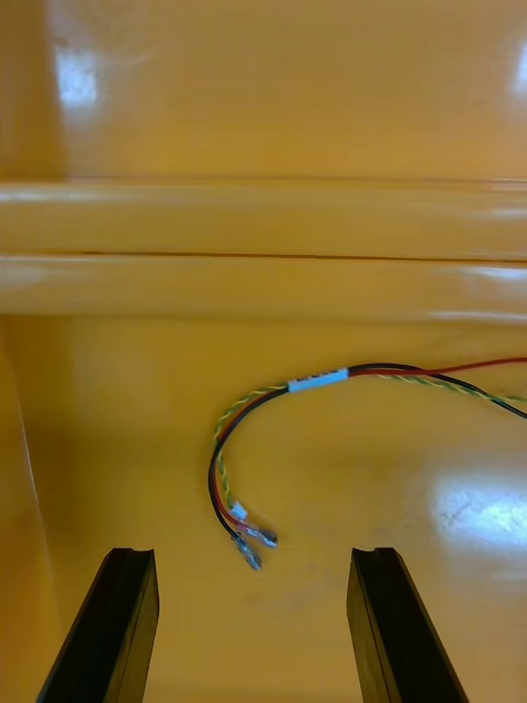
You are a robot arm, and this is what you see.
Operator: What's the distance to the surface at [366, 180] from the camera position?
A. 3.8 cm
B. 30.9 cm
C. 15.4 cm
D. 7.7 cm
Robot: C
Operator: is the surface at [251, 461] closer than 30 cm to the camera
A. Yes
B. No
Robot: A
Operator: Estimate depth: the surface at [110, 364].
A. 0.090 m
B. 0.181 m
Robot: B
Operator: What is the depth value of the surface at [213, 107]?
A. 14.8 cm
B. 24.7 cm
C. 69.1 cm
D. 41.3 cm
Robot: A
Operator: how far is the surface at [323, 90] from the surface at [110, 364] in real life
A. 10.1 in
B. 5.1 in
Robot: B
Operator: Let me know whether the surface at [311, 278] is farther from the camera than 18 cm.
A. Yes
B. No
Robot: B
